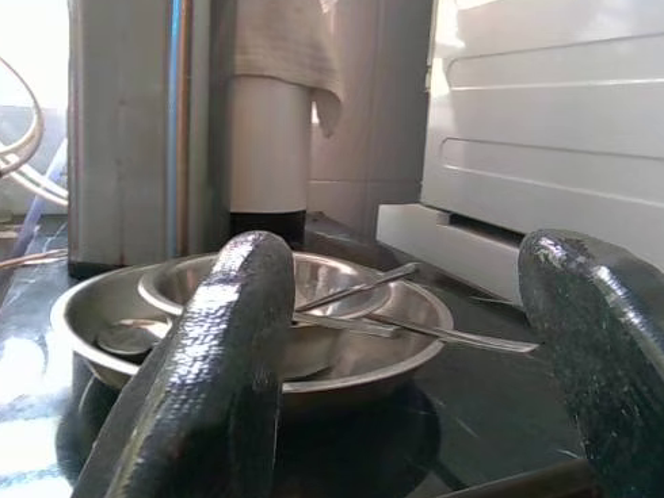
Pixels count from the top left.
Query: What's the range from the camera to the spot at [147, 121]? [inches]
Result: roughly 15.4 inches
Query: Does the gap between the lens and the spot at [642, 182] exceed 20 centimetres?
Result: yep
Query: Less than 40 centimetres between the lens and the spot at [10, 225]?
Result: nope
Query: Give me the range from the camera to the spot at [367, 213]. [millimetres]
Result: roughly 799 millimetres
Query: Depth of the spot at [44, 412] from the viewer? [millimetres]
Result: roughly 237 millimetres
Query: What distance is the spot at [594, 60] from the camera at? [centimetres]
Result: roughly 41.0 centimetres
